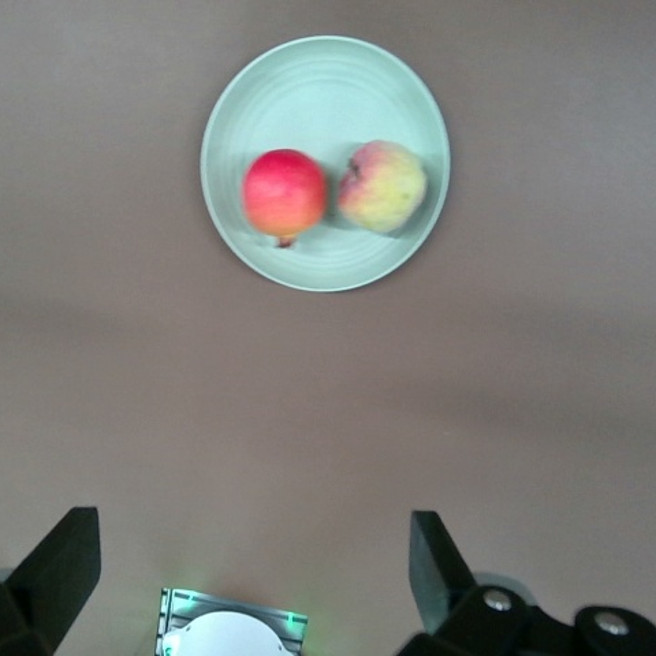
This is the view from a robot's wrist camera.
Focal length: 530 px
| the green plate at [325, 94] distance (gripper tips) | 42.5 centimeters |
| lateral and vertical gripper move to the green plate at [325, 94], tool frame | 4.3 centimeters right, then 23.7 centimeters up |
